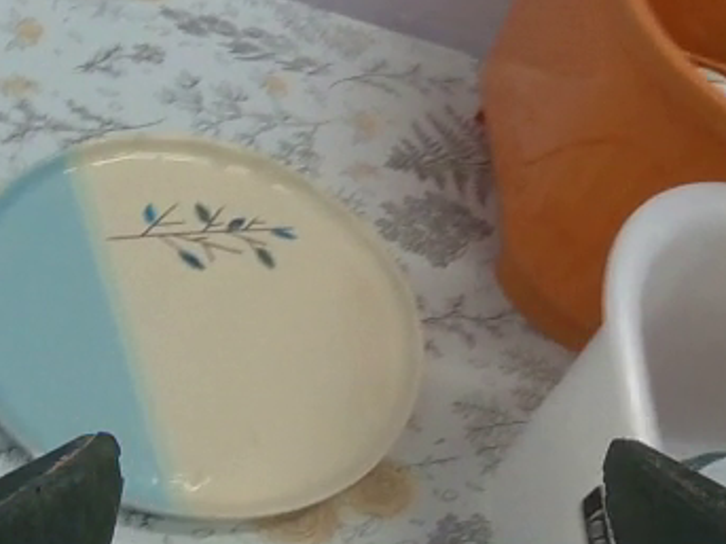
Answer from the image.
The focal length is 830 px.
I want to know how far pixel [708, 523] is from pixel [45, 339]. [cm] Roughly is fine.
Roughly 29 centimeters in a straight line.

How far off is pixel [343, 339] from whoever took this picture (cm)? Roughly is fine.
Its depth is about 39 centimeters.

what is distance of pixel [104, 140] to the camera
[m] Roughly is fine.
That's 0.41 meters.

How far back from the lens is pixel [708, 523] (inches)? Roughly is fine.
4 inches from the camera.

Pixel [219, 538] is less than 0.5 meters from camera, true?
Yep

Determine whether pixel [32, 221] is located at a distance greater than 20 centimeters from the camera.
Yep

